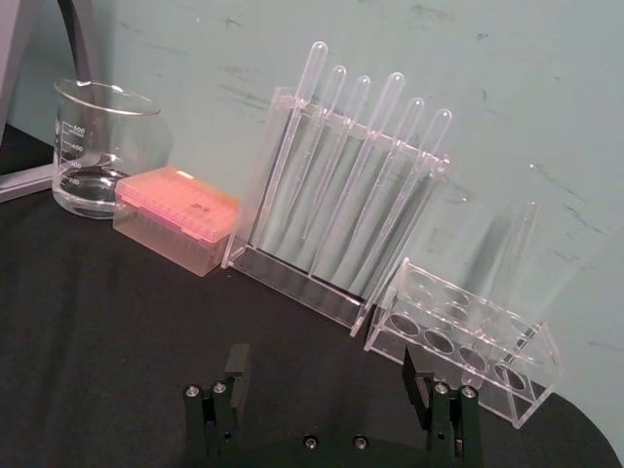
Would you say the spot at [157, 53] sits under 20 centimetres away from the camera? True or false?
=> False.
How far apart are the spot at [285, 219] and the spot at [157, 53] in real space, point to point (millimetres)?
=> About 227 millimetres apart.
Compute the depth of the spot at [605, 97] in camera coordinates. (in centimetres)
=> Looks like 30.7 centimetres.
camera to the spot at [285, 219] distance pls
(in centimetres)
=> I'd say 42.8 centimetres.
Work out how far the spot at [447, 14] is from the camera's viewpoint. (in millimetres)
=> Depth: 320 millimetres.
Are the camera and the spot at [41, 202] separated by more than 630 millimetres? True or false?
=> False.
